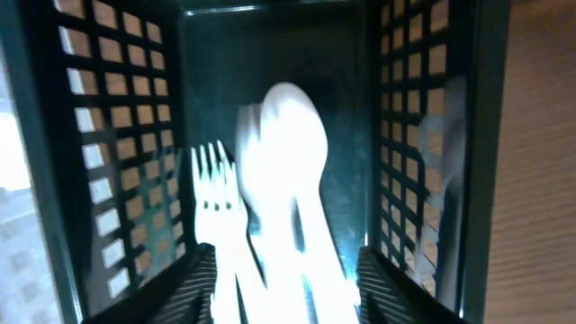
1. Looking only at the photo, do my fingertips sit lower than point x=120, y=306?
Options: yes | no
no
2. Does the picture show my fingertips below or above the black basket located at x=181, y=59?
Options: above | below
below
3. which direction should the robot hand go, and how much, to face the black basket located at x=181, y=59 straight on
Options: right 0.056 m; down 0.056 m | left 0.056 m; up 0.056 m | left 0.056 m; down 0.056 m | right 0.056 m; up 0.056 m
left 0.056 m; up 0.056 m
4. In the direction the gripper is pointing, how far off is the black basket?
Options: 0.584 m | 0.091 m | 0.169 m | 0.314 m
0.091 m
